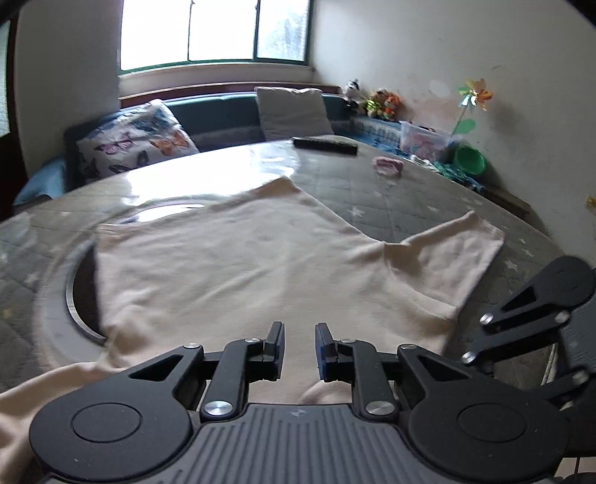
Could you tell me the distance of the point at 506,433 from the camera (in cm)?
3.8

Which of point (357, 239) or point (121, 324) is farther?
point (357, 239)

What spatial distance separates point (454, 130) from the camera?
1.512m

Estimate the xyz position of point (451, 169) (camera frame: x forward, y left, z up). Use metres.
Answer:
(1.442, -0.926, 0.563)

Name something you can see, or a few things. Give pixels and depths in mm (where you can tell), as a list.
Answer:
- cream shirt (242, 268): 257 mm
- black remote (324, 146): 625 mm
- butterfly cushion (134, 145): 1177 mm
- metal ring (80, 298)
- round table (410, 209): 393 mm

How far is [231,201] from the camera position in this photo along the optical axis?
1.173ft

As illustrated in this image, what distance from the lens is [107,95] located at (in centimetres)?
121.8

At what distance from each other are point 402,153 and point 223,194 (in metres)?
1.760

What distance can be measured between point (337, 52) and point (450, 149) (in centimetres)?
162.7

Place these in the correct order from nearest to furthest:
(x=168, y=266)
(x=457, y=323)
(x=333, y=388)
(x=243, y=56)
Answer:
(x=333, y=388)
(x=457, y=323)
(x=168, y=266)
(x=243, y=56)

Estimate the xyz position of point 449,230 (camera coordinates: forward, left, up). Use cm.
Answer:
(33.7, -20.4, 4.3)

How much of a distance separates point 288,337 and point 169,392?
134 mm

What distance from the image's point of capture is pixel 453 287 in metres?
0.253

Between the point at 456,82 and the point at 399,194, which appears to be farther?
the point at 456,82

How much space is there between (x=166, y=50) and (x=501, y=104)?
2.735 meters

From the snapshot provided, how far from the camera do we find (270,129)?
1818mm

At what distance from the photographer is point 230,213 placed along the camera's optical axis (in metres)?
0.340

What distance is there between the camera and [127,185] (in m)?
0.412
